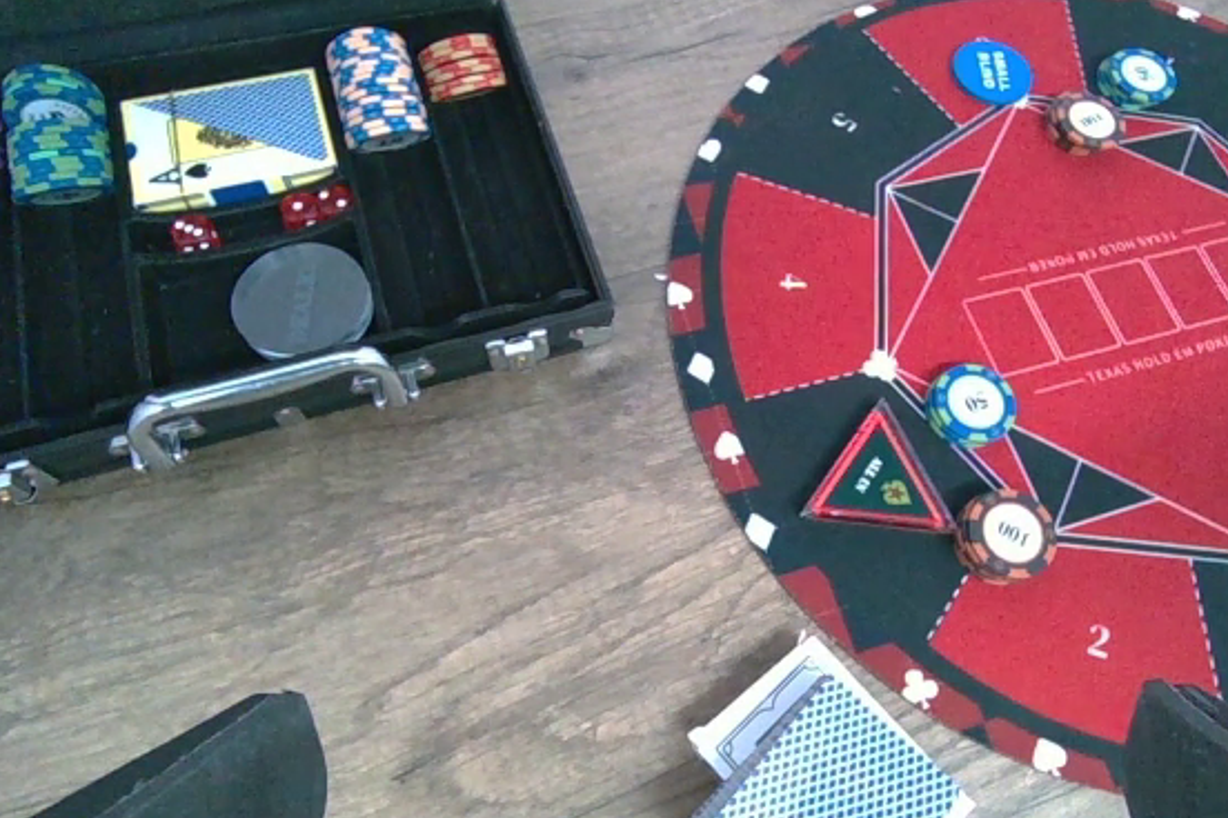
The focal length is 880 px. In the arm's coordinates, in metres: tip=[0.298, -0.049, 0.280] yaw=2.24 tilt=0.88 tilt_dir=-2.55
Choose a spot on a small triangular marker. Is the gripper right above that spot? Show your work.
Small triangular marker: at (879, 487)
Where the gripper would land: (659, 809)
Offset right in the image ≈ 0.097 m
Offset up in the image ≈ 0.135 m
Image right, in the arm's axes = (cos(yaw), sin(yaw)) = (cos(2.24), sin(2.24)) = (-0.620, 0.784)
Image up, in the arm's axes = (-sin(yaw), cos(yaw)) = (-0.784, -0.620)
Move = offset right × image right + offset up × image up = 0.097 × (-0.620, 0.784) + 0.135 × (-0.784, -0.620) = (-0.166, -0.008) m
Goal = tip + move = (0.298, -0.049) + (-0.166, -0.008) = (0.132, -0.057) m
Distance to move = √((-0.166)² + (-0.008)²) = 0.166 m
Lined up (within 0.02 m)? 0.166 ≥ 0.02, so no
